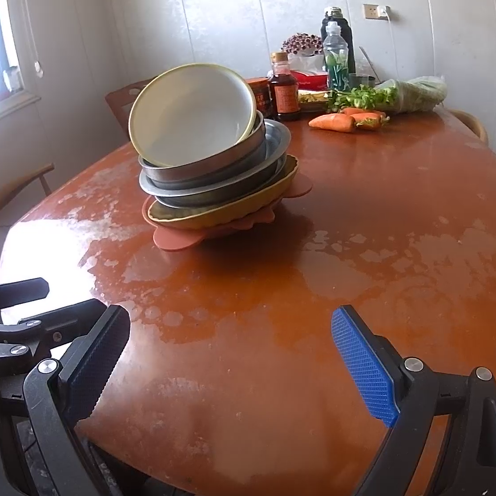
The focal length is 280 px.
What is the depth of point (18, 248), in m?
0.33
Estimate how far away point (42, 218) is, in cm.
38.9
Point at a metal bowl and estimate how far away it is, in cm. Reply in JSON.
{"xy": [243, 155], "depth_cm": 20.4}
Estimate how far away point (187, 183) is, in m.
0.21
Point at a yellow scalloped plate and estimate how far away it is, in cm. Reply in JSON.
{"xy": [204, 217], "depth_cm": 20.8}
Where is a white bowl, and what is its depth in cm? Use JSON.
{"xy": [194, 111], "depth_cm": 25.1}
